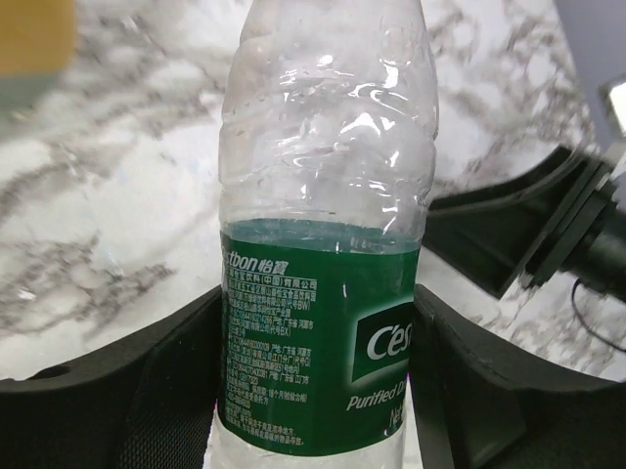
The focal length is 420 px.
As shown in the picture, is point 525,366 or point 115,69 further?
point 115,69

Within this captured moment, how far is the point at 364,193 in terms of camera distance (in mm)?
107

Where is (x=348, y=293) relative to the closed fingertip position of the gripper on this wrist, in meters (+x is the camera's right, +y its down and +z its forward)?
(0.007, -0.006, -0.049)

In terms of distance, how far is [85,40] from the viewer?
12.16 inches

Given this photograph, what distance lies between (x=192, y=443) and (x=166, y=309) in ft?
0.725

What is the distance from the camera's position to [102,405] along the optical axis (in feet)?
0.216

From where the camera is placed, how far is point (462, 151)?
44.3cm

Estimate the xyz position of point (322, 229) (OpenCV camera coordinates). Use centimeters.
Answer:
(0.2, -0.1, 10.2)

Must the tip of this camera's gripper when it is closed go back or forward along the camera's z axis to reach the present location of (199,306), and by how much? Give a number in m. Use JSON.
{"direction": "back", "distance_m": 0.031}

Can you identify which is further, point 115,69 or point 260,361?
point 115,69

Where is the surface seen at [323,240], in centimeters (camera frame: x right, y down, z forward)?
(0.3, 0.2, 10.0)

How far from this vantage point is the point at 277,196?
0.107 metres

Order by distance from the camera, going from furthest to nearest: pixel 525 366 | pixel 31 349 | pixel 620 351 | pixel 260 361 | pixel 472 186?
pixel 620 351, pixel 472 186, pixel 31 349, pixel 260 361, pixel 525 366

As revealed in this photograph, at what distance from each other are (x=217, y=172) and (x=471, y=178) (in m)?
0.268

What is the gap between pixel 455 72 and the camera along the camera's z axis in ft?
1.473

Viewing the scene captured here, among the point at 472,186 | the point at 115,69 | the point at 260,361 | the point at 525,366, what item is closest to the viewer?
the point at 525,366

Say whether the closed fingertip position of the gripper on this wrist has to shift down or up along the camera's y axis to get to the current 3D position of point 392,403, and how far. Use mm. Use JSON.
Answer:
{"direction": "down", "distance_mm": 24}

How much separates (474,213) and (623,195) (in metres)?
0.449

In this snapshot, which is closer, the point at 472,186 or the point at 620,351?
the point at 472,186

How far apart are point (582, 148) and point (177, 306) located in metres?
0.524

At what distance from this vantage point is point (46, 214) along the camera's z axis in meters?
0.290

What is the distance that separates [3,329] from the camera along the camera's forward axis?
0.902 ft

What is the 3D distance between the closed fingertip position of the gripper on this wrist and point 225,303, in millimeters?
42

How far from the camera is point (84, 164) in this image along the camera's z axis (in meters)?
0.302

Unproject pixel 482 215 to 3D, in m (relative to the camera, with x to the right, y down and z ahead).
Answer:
(0.110, -0.012, 0.269)

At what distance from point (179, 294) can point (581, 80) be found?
566 mm

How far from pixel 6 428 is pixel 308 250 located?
63 millimetres
